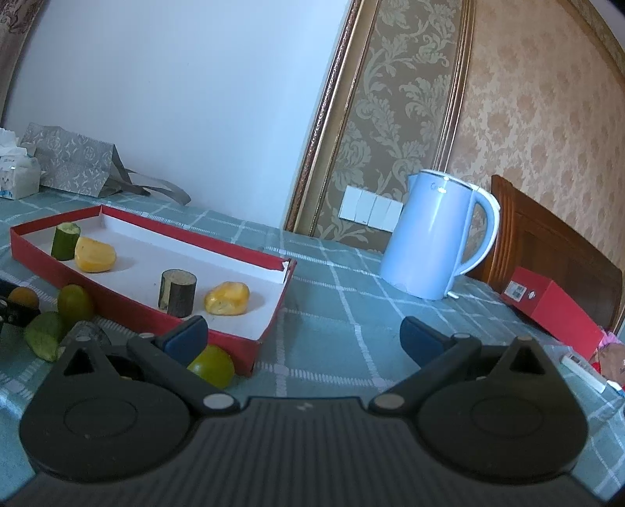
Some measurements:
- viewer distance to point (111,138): 72.6 centimetres.
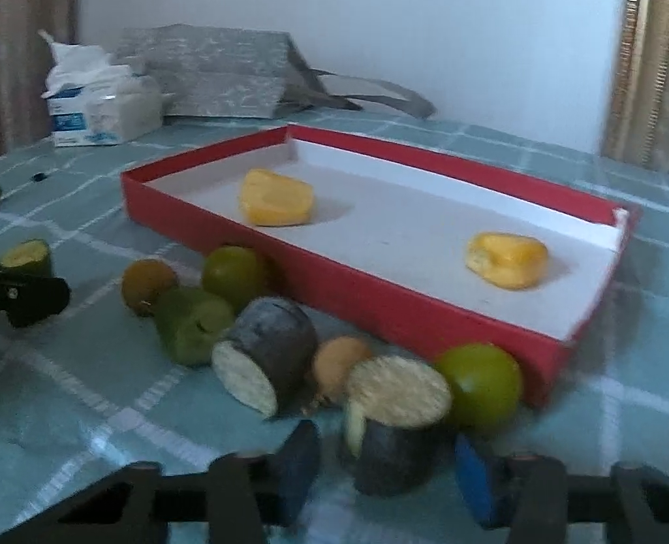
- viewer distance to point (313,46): 85.5 centimetres.
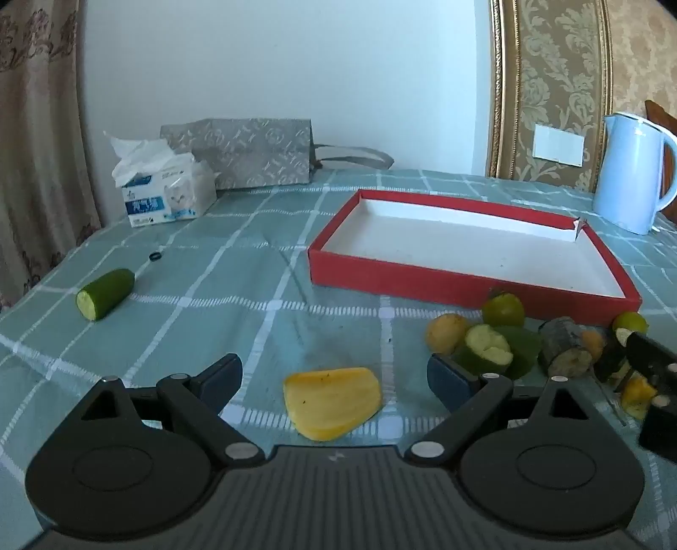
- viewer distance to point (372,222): 39.5 centimetres.
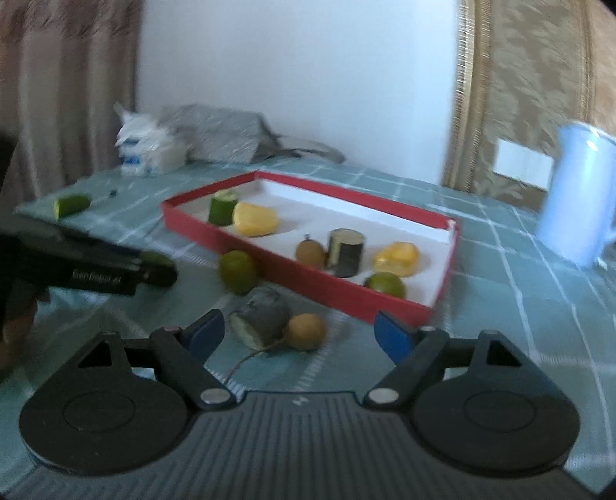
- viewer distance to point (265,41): 75.1 centimetres.
